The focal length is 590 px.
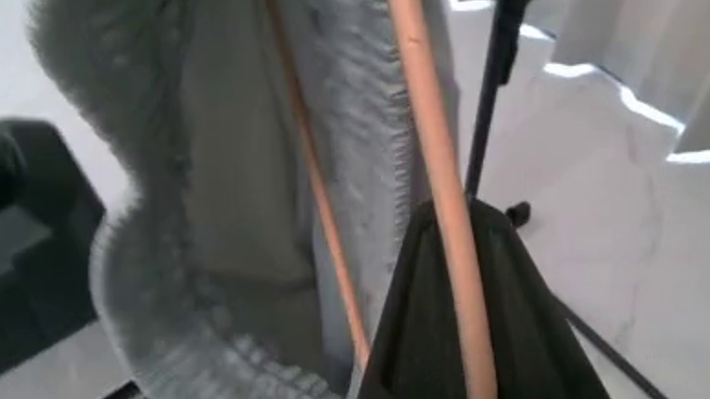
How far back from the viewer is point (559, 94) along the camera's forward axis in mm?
1559

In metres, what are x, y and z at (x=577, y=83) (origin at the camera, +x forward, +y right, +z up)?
(1.588, 0.610, 0.319)

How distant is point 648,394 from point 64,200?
1007mm

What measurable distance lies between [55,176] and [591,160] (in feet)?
4.098

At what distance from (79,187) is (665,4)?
1.366 m

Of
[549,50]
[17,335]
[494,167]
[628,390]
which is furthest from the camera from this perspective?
[549,50]

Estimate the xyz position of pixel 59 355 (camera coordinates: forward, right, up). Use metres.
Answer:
(0.356, -0.174, -0.093)

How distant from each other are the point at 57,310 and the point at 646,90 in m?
1.494

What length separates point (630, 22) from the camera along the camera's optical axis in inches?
57.24

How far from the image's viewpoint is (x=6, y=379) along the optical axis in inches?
13.81

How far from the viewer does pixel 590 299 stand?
116.3 cm

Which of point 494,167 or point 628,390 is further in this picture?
point 494,167

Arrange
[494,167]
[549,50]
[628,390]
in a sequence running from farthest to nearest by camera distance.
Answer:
[549,50] → [494,167] → [628,390]

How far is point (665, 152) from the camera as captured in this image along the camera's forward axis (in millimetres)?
1412

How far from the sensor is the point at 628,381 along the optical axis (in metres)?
1.036

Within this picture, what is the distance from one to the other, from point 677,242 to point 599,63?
1.928ft

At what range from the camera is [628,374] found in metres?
1.044

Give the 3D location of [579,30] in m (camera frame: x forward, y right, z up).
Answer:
(1.533, 0.592, 0.447)

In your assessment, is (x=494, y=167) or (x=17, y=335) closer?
(x=17, y=335)

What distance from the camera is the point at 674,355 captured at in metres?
1.075

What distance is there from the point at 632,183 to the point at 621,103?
0.285 meters

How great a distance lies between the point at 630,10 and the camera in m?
1.439
